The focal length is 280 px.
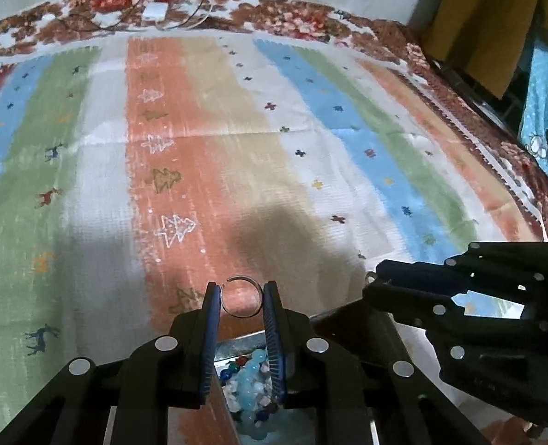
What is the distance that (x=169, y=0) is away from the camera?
669 millimetres

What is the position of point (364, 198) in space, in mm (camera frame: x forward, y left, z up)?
(382, -127, 33)

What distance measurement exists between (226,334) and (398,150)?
17.86 inches

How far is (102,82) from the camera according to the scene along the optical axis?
391 mm

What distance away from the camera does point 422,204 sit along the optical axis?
42.0 centimetres

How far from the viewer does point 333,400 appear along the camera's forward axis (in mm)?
60

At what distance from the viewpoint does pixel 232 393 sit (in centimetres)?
19.0

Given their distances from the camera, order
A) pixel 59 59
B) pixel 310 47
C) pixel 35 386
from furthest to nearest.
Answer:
pixel 310 47
pixel 59 59
pixel 35 386

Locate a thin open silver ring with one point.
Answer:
[242, 296]

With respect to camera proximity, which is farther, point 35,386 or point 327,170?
point 327,170

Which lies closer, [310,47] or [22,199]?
[22,199]

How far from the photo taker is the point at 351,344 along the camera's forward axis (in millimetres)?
233

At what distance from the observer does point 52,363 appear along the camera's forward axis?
15.6 centimetres

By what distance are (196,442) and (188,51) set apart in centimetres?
66.5

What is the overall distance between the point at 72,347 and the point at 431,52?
1470 mm

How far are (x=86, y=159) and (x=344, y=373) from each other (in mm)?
355

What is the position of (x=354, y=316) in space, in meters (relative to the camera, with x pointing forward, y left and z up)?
(0.229, -0.071, -0.080)

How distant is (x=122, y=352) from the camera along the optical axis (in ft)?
0.619
